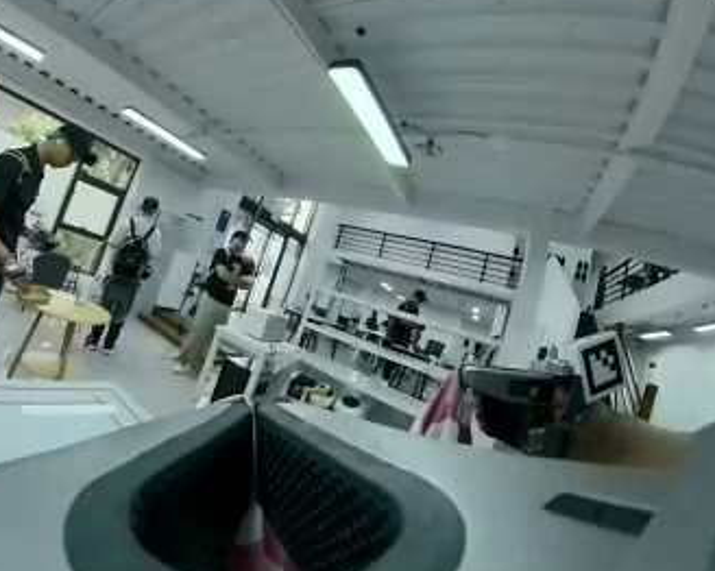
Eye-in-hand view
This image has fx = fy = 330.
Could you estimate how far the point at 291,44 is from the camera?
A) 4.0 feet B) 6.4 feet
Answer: B)
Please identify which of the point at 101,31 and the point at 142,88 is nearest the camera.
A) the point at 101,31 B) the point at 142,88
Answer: A)
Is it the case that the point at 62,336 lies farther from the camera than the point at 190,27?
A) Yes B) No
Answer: A)
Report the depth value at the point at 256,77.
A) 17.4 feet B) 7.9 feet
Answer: B)
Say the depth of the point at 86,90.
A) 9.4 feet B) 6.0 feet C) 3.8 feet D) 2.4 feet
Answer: A)
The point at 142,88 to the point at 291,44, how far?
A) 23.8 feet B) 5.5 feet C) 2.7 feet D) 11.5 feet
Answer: B)
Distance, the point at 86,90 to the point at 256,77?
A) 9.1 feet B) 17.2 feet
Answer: A)
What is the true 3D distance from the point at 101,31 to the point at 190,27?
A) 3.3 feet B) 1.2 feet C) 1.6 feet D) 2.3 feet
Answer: A)
